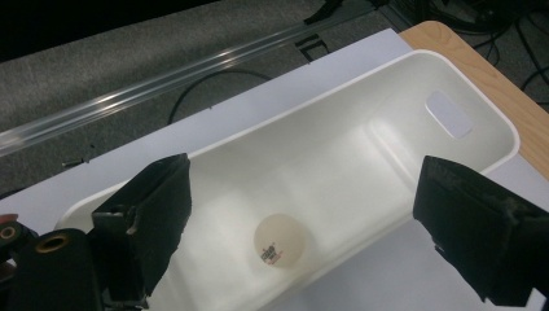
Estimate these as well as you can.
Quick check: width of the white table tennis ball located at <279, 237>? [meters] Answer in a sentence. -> A grasp on the white table tennis ball located at <279, 237> requires a jaw opening of about 0.043 meters.
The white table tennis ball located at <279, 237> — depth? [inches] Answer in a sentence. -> The z-distance from the camera to the white table tennis ball located at <279, 237> is 9.5 inches.
